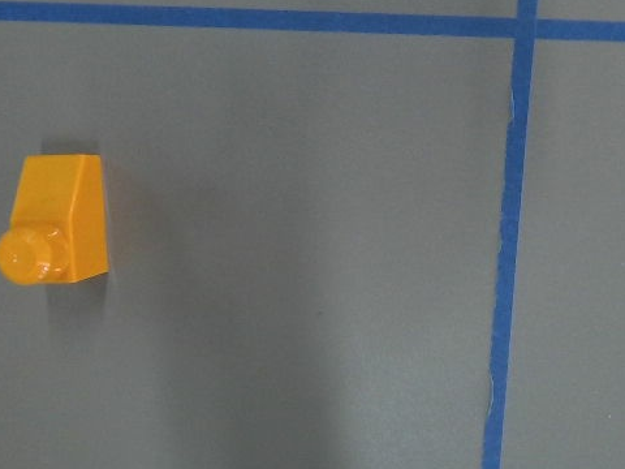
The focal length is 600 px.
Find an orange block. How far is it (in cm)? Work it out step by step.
Location: (55, 241)
Opposite edges: (11, 221), (104, 215)
Apparent size = √((104 − 11)² + (221 − 215)²) = 93 px
Physical size ≈ 4.5 cm
Distance from the camera = focal length × physical size ÷ apparent size = 600 × 4.5 ÷ 93 = 29.0 cm
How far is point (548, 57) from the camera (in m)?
0.307
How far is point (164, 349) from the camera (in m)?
0.333
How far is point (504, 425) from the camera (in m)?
0.329
